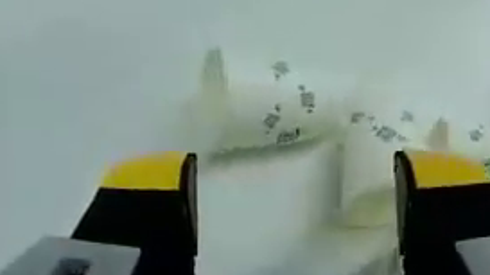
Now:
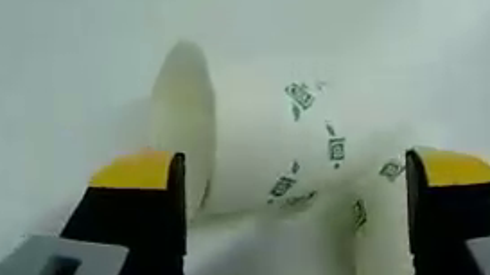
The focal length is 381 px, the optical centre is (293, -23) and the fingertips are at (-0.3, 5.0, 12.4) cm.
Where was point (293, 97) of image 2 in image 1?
[275, 69]
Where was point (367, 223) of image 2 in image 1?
[350, 162]
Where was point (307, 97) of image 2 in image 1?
[285, 68]
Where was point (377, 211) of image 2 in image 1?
[360, 155]
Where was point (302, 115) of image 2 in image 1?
[282, 78]
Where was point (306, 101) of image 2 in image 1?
[283, 70]
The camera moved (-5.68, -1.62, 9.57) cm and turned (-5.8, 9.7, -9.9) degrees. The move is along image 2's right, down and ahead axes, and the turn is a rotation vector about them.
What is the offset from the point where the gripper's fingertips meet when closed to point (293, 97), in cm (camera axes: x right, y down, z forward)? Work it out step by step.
In image 1: (275, 69)
Lens distortion: small
Without the rotation = (275, 69) rotated by (5.8, -9.7, 9.9) degrees = (198, 21)
Parallax in x = 198 - 293 = -95 px
Pixels from centre = 198 - 293 = -95 px
Depth = (focal length * move right - pixels from centre * move ahead) / parallax = (381 * (-5.68) - (-95) * 9.57) / (-95) = (-2164.08 - (-909.15)) / (-95) = -1254.93 / (-95) = 13.2 cm
Right of the camera = (x - centre x) * depth / focal length = (293 - 293) * 13.2 / 381 = 0.0 cm
Down from the camera = (y - centre y) * depth / focal length = (97 - (-23)) * 13.2 / 381 = 4.2 cm
From the fingertips = (right, down, depth) - fingertips = (0.0, 4.2, 13.2) - (-0.3, 5.0, 12.4) = (0.3, -0.8, 0.8) cm
Between the fingers? maybe
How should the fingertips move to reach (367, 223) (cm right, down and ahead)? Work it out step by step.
In image 1: (350, 162)
Lens distortion: too large to triangulate
Depth by eye ≈ 14.4 cm
Right of the camera ≈ 3.4 cm
Down from the camera ≈ 11.2 cm
From the fingertips = (right, down, depth) - fingertips = (3.4, 11.2, 14.4) - (-0.3, 5.0, 12.4) = (3.7, 6.2, 2.0) cm
Between the fingers? no
